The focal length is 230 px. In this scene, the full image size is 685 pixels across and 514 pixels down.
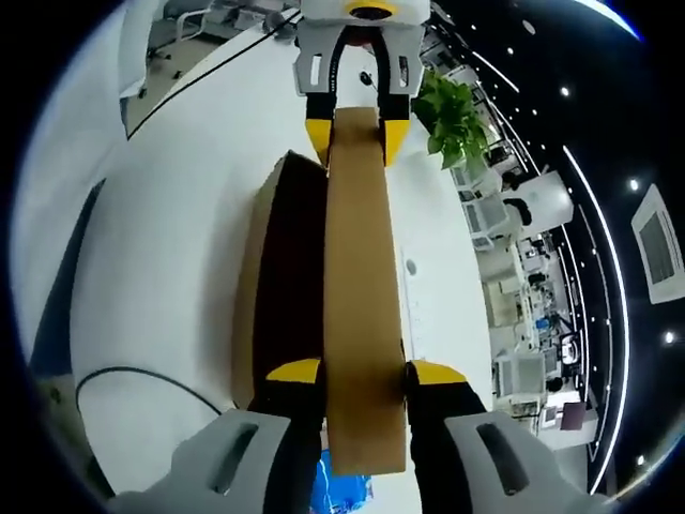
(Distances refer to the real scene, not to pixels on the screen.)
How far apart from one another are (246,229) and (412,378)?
0.27 metres

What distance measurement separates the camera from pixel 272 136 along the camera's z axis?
341 millimetres

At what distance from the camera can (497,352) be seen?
2.14 m

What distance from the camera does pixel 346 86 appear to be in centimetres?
61.4

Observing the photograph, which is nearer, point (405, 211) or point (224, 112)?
point (224, 112)

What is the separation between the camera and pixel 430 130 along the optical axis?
1.883 ft

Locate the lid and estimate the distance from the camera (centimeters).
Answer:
[364, 278], 11.8 centimeters

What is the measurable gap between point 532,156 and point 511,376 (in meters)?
5.48

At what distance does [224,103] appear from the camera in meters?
0.28

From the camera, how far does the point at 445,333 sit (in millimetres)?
546

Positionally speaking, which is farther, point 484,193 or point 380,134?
point 484,193

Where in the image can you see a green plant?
(450, 118)

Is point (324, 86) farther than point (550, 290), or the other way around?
point (550, 290)

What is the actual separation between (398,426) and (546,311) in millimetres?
5788

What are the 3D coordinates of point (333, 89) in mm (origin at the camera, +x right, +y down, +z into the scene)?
(-19, -136, 141)

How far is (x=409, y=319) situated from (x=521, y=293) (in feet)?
9.59

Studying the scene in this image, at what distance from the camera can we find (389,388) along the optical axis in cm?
9.6

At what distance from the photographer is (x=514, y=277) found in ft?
8.97

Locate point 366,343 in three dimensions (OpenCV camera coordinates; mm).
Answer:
(4, 40, 104)
